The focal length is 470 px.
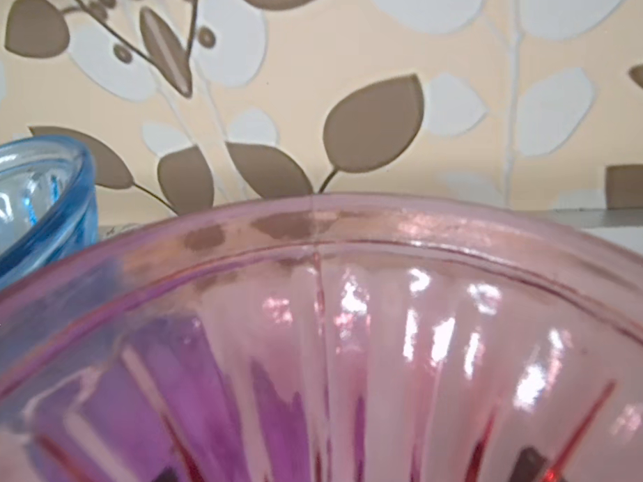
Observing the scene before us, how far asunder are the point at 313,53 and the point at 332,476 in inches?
13.02

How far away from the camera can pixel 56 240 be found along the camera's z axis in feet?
0.476

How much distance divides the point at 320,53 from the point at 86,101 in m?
0.249

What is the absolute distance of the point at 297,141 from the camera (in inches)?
16.77

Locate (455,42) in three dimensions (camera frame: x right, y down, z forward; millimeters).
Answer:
(98, -135, 330)

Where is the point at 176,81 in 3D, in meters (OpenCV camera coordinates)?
(-0.128, -0.133, 0.419)

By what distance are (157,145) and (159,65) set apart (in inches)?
3.37

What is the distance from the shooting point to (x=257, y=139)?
437 mm

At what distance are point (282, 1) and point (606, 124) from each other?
25.6 centimetres

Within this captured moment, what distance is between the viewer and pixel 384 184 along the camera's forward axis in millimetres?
431

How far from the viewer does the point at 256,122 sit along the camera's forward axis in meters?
0.424

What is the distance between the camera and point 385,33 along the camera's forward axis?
340 millimetres

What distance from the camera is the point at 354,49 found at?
13.95 inches

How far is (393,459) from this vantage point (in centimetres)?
8.7

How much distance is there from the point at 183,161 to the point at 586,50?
0.368m

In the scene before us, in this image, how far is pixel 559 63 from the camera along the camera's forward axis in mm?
319

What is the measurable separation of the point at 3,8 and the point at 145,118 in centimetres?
14.2

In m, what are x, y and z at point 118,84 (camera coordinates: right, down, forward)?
(-0.188, -0.136, 0.438)
